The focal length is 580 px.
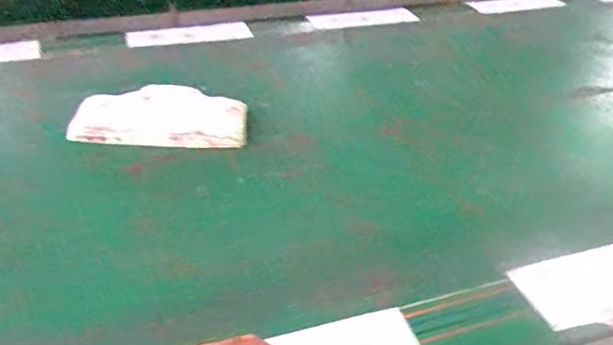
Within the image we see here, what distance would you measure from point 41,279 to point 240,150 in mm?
434

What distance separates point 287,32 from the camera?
1717mm

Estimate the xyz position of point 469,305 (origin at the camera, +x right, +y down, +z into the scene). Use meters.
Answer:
(0.240, 0.196, 0.858)

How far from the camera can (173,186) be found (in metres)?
1.15

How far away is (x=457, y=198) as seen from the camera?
1.39 m

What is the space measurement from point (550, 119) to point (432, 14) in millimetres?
594

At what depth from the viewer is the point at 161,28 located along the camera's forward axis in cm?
167.8

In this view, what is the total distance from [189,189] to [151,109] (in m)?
0.25

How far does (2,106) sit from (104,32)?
0.38 metres

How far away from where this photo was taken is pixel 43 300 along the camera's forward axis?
1017 mm

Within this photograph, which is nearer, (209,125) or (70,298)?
(70,298)

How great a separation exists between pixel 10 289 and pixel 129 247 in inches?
8.27

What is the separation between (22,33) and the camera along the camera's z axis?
170.3 centimetres

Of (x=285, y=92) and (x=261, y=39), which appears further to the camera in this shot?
(x=261, y=39)

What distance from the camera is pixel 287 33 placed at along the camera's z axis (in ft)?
5.66

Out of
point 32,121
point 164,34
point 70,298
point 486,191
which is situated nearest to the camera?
point 70,298

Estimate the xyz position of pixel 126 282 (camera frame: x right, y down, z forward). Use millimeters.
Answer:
(-326, 198, 1055)

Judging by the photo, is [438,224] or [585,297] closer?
[585,297]

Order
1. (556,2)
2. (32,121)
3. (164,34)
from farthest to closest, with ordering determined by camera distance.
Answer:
(556,2), (164,34), (32,121)

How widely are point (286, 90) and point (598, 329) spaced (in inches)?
35.30

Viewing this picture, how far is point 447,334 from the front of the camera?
0.83m

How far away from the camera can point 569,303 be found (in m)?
0.87

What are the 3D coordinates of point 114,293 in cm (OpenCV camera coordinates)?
(-33.8, 21.4, 102.9)
